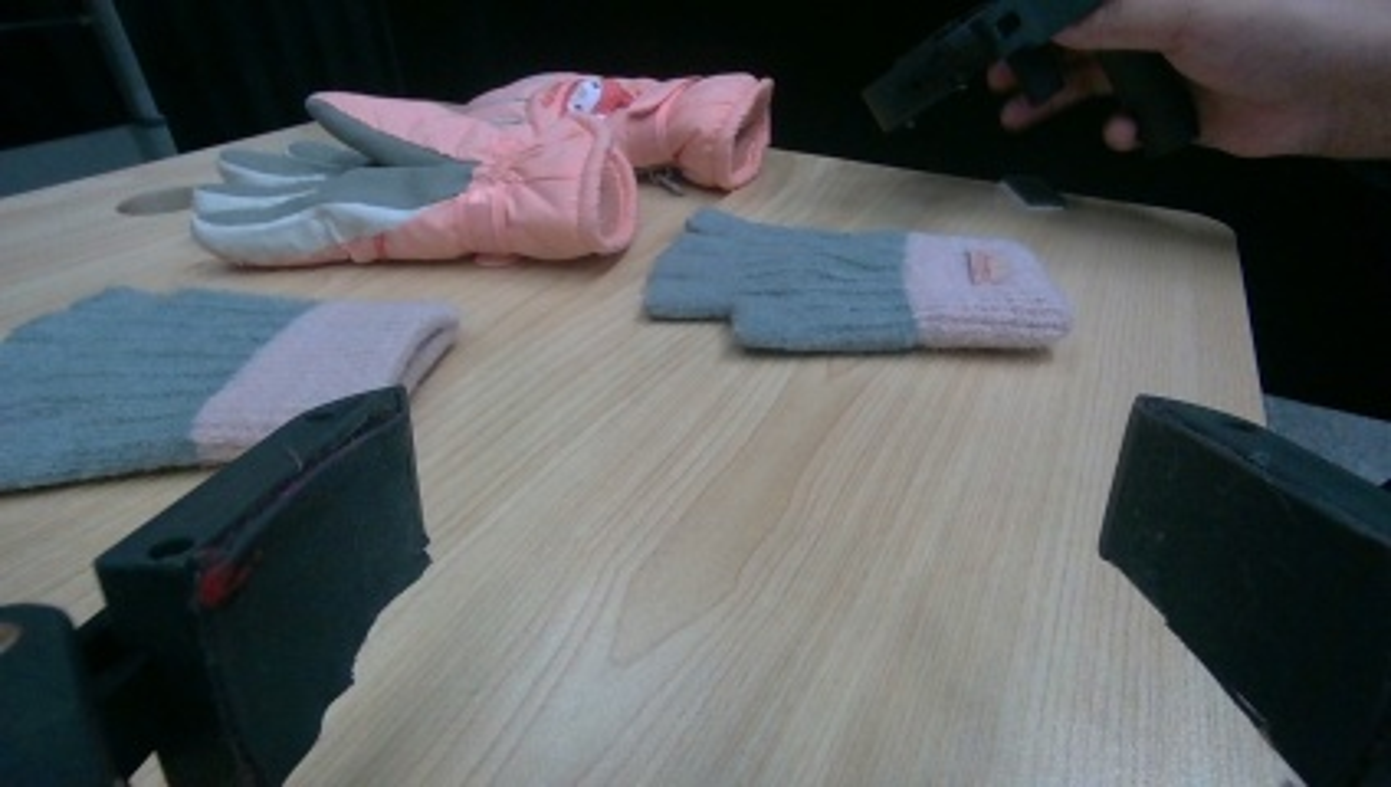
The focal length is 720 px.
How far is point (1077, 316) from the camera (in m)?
0.28
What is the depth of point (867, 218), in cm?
37.0
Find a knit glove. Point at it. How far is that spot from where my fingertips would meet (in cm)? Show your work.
Where the fingertips would meet: at (756, 441), depth ≈ 11.4 cm
Knit glove: at (818, 290), depth ≈ 27.7 cm
Forward = object depth - fingertip depth = 27.7 - 11.4 = 16.3 cm
Right of the fingertips ≈ 3.8 cm
Down from the fingertips ≈ -4.8 cm
Total distance = √(forward² + right² + down²) = √(16.3² + 3.8² + (-4.8)²) = 17.4 cm
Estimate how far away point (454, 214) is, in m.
0.30
